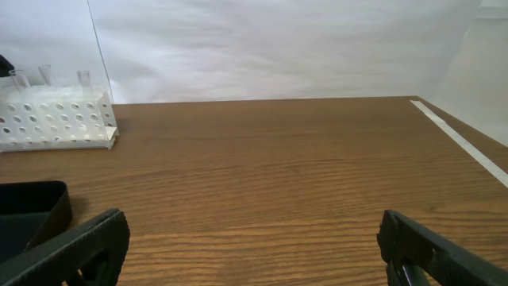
Q: To set a sponge in the opposite half of the image from the part of the black tray at x=36, y=214, should the robot put it in the right or left half?
A: right
Q: Relative to the black tray at x=36, y=214, is steering to the right a move toward or away from it?
A: away from
